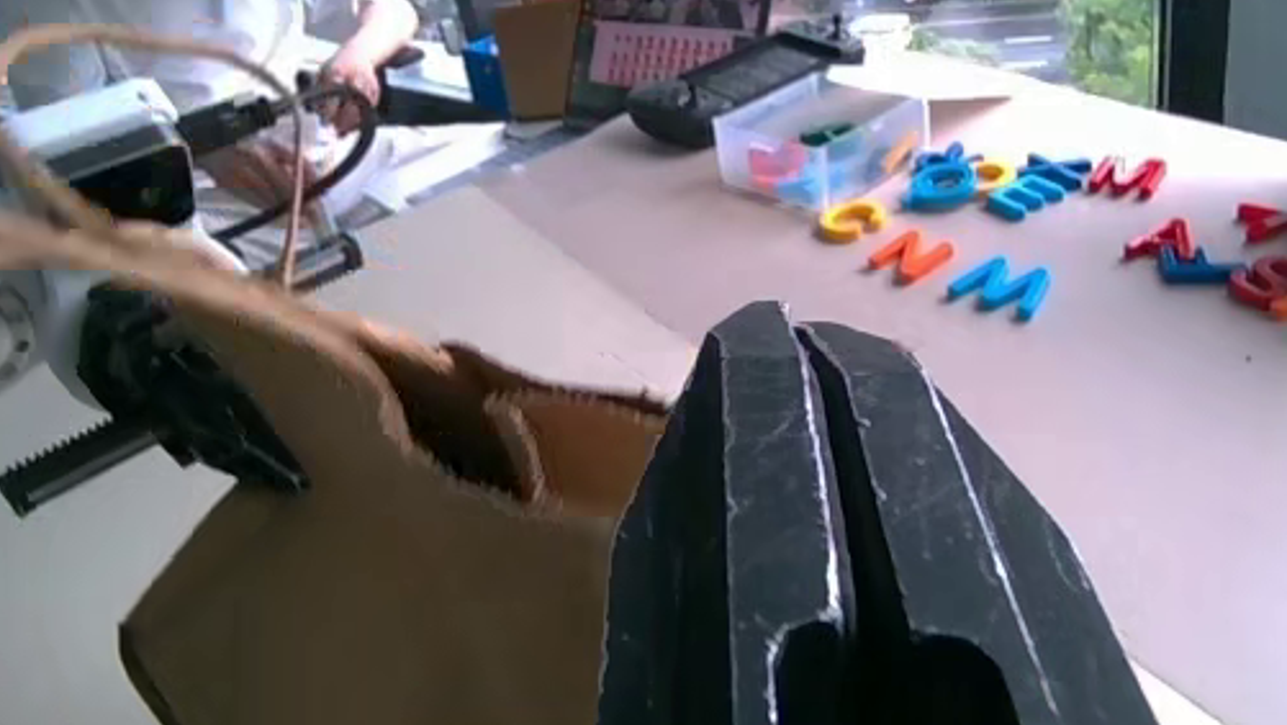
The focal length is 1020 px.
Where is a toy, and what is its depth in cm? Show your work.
Position in the image: (856, 217)
Opposite edges: (818, 232), (881, 211)
Apparent size = √((881 - 818)² + (232 - 211)²) = 66 px
Actual size ≈ 4.4 cm
Depth = focal length × actual size / apparent size = 1020 × 4.4 / 66 = 68.0 cm
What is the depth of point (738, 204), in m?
0.709
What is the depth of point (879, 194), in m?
0.680
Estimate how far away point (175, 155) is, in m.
0.345
